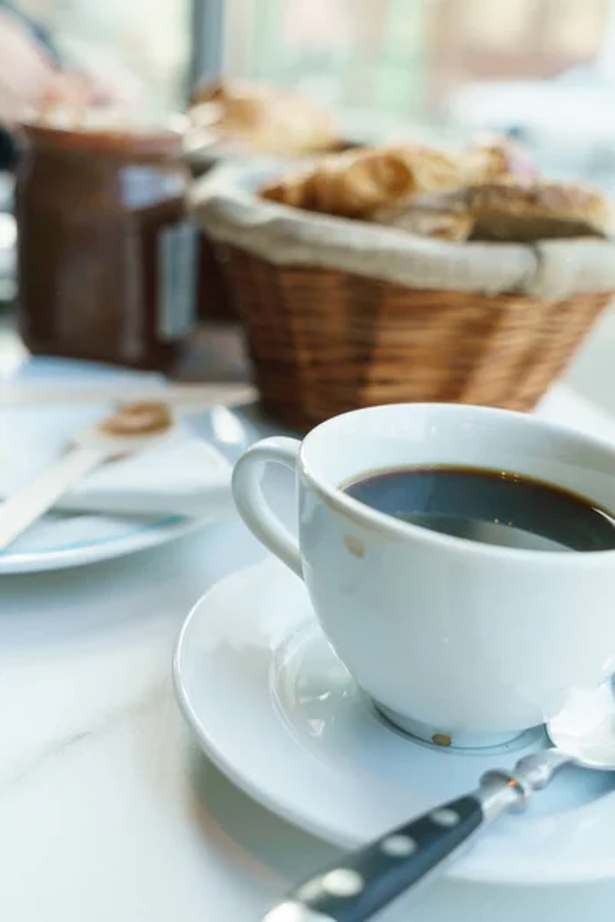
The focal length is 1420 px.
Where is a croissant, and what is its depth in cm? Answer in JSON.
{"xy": [386, 177], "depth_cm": 57.8}
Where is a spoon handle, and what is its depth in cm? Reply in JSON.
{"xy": [411, 850], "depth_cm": 34.3}
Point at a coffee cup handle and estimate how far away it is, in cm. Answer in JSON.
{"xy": [257, 498], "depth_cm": 42.7}
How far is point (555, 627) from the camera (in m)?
0.372
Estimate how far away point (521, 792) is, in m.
0.366
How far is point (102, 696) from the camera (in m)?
0.418
